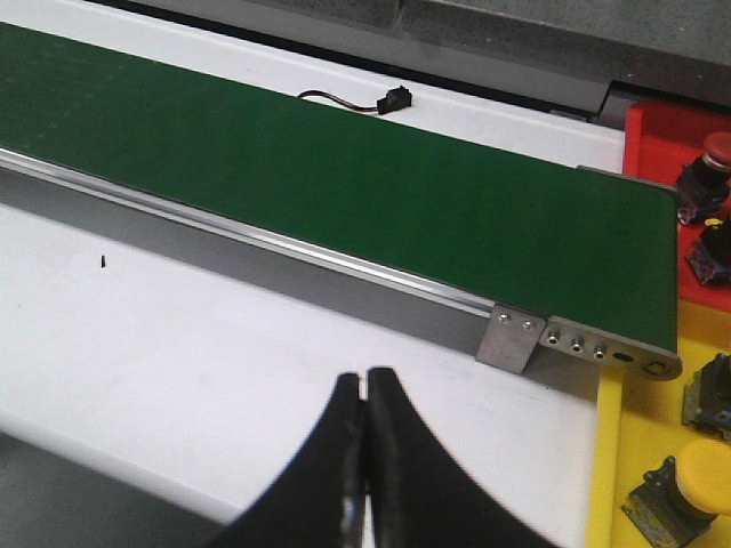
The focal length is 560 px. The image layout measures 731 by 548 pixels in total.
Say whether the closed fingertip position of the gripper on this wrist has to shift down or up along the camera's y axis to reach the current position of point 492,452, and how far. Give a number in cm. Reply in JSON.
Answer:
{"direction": "down", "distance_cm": 9.2}

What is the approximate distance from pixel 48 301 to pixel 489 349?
1.079 ft

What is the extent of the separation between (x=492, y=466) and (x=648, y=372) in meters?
0.112

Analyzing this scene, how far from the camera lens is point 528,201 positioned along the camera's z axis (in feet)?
1.361

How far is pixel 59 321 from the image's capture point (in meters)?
0.418

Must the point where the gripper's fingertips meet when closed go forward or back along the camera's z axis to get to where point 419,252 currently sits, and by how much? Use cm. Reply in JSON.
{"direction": "forward", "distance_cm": 26.2}

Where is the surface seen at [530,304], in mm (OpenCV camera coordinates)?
(106, 27, 354)

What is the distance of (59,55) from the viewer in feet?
1.707

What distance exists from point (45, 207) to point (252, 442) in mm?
292

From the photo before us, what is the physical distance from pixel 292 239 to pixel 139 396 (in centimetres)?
14.8

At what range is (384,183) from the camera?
421mm

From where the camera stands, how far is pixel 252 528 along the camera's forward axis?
0.210 feet

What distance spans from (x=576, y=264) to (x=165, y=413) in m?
0.291

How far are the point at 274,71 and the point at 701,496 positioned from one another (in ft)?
1.831

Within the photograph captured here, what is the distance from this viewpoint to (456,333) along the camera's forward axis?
421mm

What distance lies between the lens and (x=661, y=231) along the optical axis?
0.400m

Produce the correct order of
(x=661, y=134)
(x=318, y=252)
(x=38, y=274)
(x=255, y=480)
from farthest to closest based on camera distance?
(x=661, y=134)
(x=38, y=274)
(x=318, y=252)
(x=255, y=480)

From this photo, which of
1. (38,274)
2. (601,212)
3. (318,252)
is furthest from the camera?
(38,274)

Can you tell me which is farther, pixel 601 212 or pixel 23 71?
pixel 23 71

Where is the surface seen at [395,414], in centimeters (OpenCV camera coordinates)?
(0.6, 2.5, 9.2)

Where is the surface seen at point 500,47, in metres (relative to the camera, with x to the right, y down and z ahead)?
(0.140, -0.215, 0.569)

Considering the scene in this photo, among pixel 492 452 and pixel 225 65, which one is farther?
pixel 225 65

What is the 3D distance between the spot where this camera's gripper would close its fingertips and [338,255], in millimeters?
263

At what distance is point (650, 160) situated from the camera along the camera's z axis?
560 millimetres

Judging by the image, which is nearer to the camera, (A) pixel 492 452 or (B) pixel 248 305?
(A) pixel 492 452

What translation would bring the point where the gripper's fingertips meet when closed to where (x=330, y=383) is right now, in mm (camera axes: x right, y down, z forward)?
(-25, 53, 276)

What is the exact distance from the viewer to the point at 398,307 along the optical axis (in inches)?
17.14
